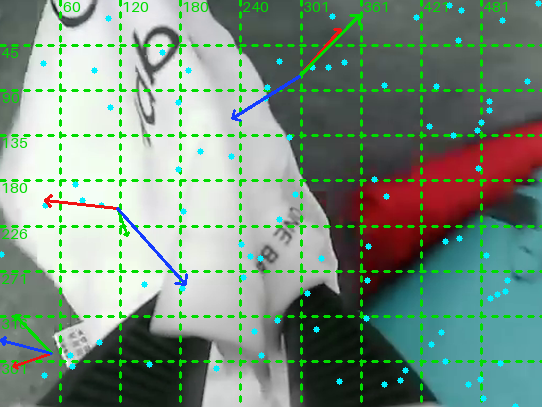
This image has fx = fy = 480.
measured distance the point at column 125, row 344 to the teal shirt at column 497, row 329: 7 inches.
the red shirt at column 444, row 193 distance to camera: 10 inches.
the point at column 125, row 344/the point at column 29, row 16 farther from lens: The point at column 29, row 16.
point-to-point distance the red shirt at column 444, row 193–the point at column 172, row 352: 7 inches.
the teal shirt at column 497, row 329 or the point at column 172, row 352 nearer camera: The point at column 172, row 352.
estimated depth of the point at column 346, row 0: 10 inches.
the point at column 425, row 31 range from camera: 10 inches.
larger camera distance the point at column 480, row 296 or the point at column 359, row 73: The point at column 359, row 73.
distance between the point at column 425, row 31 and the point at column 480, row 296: 6 inches.
